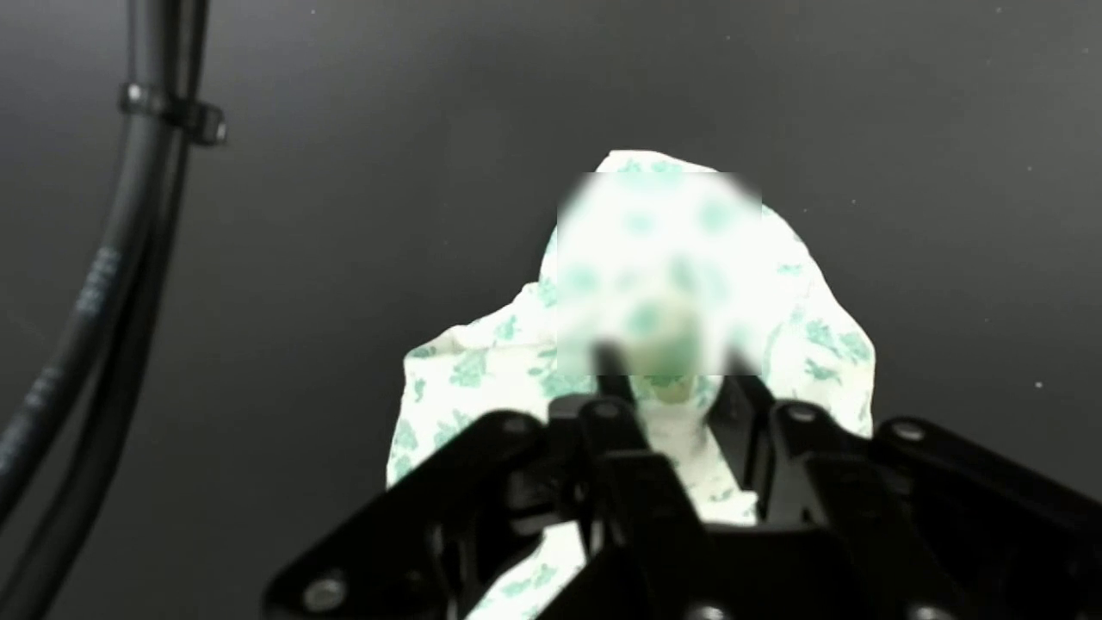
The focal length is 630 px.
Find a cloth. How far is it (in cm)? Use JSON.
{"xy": [656, 248], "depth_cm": 22.0}
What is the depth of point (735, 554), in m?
0.09
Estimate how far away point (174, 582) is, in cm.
27.5
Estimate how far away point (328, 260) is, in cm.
24.5
